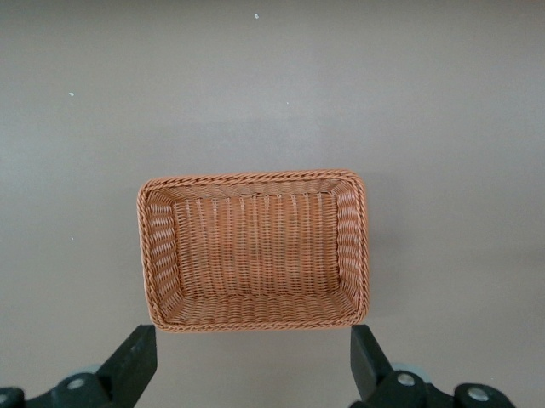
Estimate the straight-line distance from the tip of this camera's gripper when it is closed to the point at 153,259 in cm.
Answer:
38.8

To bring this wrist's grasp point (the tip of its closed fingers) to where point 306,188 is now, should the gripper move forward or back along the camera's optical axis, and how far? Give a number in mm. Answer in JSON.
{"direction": "forward", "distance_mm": 361}

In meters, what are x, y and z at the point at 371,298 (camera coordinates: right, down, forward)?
(0.165, 0.156, 0.563)

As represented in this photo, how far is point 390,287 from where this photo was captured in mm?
561

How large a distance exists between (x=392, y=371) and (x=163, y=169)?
1.668 ft

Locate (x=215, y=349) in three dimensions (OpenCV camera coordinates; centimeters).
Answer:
(-10.6, 25.1, 57.9)

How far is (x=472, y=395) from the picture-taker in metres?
0.094

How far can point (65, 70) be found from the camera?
53.8 cm

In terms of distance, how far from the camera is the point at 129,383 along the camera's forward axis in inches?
4.83

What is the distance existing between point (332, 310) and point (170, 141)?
0.380 meters

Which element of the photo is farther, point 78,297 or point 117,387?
point 78,297

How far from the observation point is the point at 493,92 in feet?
1.723

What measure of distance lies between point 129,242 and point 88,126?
20.6 centimetres

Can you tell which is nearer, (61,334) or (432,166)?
(432,166)

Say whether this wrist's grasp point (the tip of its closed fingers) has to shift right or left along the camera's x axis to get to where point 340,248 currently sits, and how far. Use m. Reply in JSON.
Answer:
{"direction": "right", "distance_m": 0.118}

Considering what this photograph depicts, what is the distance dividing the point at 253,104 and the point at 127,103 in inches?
8.21

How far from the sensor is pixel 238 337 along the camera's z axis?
0.575 meters

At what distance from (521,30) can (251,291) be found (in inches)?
23.74

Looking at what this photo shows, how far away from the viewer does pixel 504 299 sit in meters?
0.558

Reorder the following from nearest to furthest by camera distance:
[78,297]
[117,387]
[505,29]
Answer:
[117,387], [505,29], [78,297]

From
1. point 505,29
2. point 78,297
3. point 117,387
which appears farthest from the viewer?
point 78,297

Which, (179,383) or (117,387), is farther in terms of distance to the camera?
(179,383)

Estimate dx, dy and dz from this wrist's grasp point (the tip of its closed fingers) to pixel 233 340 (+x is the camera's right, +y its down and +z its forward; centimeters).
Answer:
(-6.2, 17.1, 41.2)

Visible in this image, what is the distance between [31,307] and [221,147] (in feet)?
1.453

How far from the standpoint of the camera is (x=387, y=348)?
0.572 metres

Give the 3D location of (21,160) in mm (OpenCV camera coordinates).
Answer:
(-430, -81, 555)

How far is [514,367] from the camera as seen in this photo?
22.44 inches
